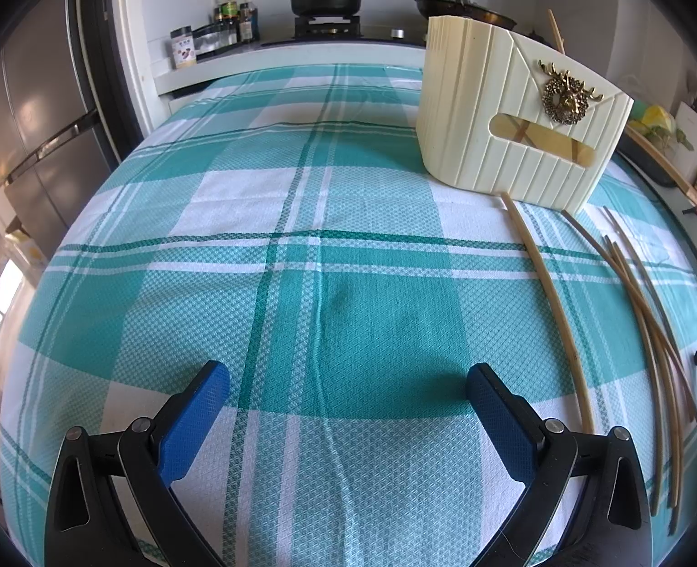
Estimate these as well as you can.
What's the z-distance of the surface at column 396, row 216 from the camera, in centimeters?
Approximately 16.8 cm
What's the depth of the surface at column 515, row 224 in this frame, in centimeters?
Approximately 16.8 cm
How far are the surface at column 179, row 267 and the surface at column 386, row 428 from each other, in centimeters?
Approximately 13.7 cm
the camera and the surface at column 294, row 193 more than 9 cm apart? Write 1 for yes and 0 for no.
1
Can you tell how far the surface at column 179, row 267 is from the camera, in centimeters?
Approximately 14.2 cm
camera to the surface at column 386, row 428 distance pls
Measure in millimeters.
Approximately 98 mm
